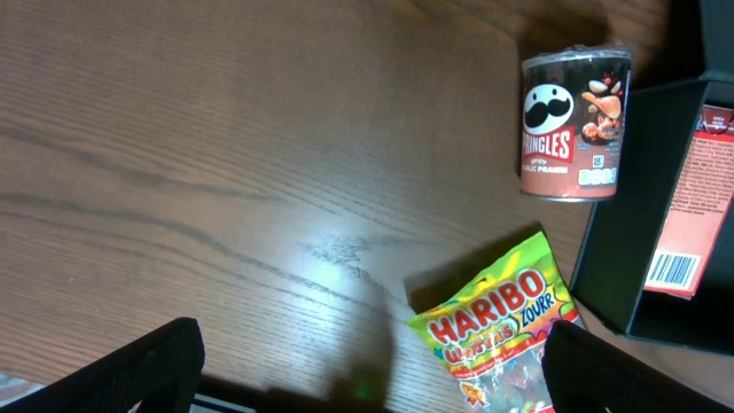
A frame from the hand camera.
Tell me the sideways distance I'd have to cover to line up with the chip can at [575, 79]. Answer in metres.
0.14 metres to the right
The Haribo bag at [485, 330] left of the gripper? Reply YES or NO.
NO
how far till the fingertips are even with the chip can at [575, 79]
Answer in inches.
Around 7 inches
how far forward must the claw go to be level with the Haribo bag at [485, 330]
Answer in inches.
Around 7 inches
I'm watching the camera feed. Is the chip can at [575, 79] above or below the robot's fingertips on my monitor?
Above
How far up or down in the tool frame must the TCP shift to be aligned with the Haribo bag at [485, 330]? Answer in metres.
0.17 metres down
